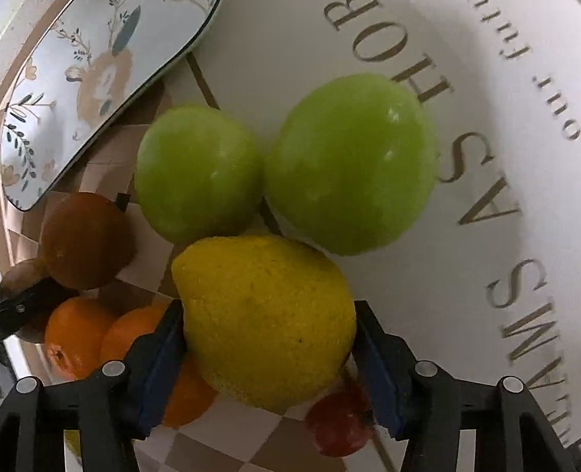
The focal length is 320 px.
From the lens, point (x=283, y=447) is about 15.0 centimeters away.
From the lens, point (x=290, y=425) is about 14.7 centimeters away.
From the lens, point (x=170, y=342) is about 8.7 centimeters away.
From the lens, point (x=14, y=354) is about 26.7 centimeters away.
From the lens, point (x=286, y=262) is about 9.5 centimeters away.
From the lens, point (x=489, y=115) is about 11.0 centimeters away.
